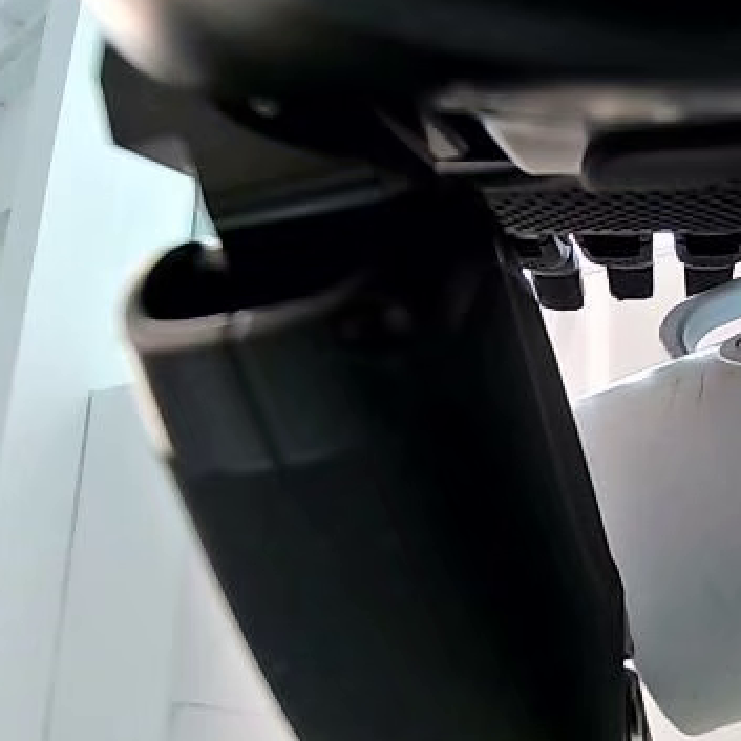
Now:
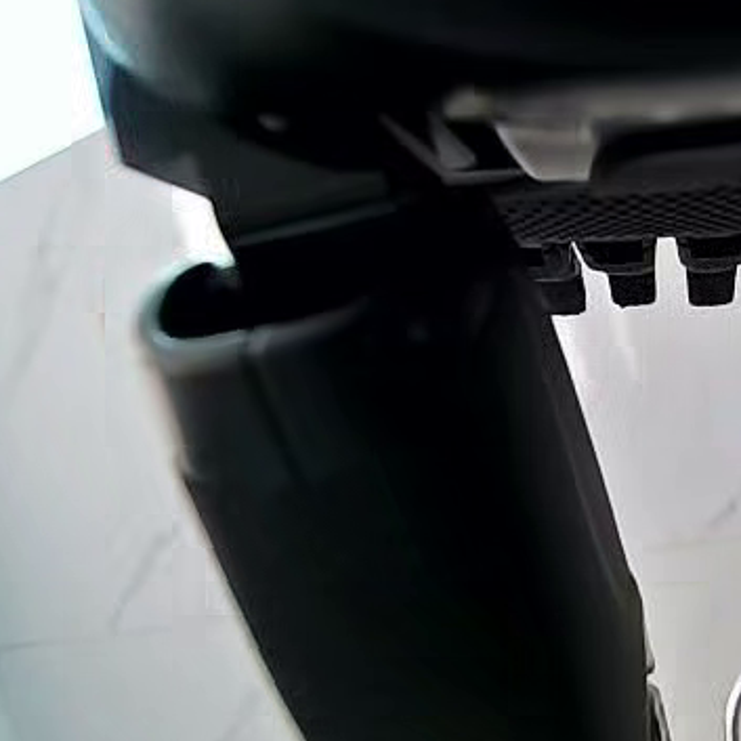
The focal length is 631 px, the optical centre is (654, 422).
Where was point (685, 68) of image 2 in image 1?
on the gripper
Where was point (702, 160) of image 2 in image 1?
on the gripper
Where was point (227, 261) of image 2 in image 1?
on the gripper
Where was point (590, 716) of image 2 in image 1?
on the gripper
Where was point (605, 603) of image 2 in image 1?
on the gripper
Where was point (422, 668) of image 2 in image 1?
on the gripper
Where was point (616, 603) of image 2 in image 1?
on the gripper
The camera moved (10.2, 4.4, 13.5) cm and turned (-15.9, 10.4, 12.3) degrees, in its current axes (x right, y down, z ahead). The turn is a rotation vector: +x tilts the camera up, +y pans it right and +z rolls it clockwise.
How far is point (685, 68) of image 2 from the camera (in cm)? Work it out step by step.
Same point in image 1: it moves with the camera, so can't triangulate
Estimated depth ≈ 4.8 cm
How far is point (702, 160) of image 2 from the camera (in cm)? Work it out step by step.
Same point in image 1: it moves with the camera, so can't triangulate
Estimated depth ≈ 5.9 cm
